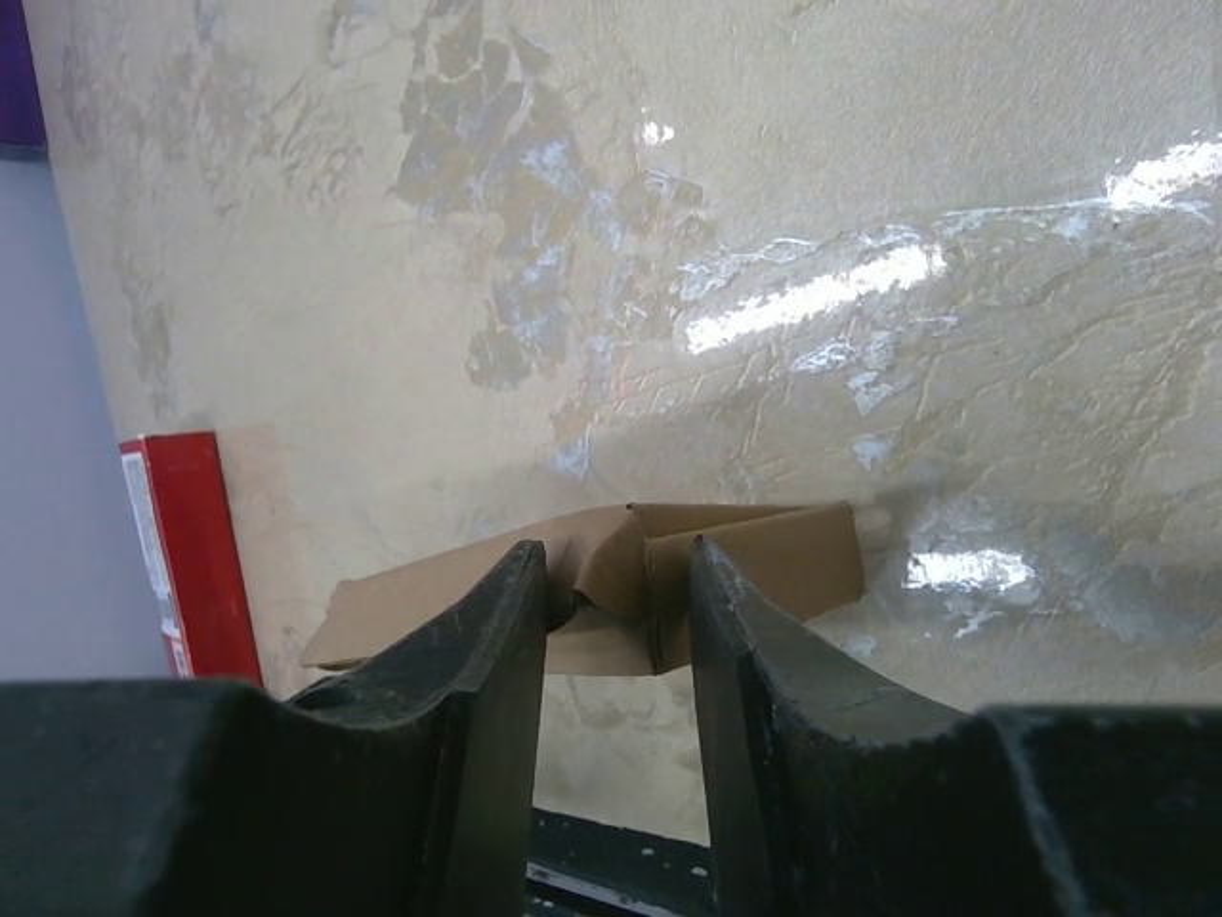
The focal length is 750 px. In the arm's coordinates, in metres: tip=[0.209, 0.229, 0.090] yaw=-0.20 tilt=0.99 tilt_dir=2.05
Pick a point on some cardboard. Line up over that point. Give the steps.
Cardboard: at (617, 558)
Going straight down, the gripper lands at: (618, 560)
Error right in the image ~ 0.004 m
Error up in the image ~ 0.003 m
Image right, in the arm's axes = (cos(yaw), sin(yaw)) = (cos(-0.20), sin(-0.20)) = (0.980, -0.199)
Image up, in the arm's axes = (-sin(yaw), cos(yaw)) = (0.199, 0.980)
Move = error right * image right + error up * image up = 0.004 * (0.980, -0.199) + 0.003 * (0.199, 0.980) = (0.005, 0.002) m
Target = tip + move = (0.209, 0.229) + (0.005, 0.002) = (0.214, 0.231) m
Distance to move = sqrt(0.005**2 + 0.002**2) = 0.005 m
Lined up already (within 0.02 m)? 0.005 < 0.02, so yes
